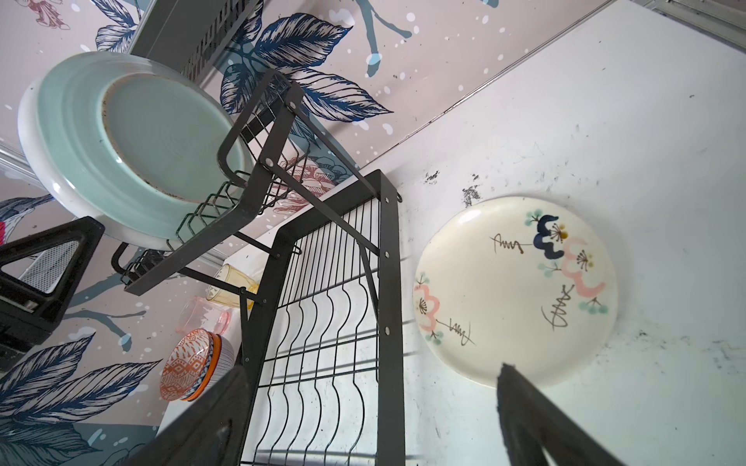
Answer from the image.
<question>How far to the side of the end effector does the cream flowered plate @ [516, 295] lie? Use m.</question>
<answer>Estimate: 0.155 m to the right.</answer>
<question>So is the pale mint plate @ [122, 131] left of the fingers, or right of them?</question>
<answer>Looks like left.</answer>
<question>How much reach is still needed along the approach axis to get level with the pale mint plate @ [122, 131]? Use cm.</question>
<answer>Close to 18.7 cm.</answer>
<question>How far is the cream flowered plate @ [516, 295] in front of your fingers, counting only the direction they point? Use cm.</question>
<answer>About 15.3 cm, forward only.</answer>
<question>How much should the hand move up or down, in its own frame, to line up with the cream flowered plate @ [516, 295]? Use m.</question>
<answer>Go 0.095 m down.</answer>
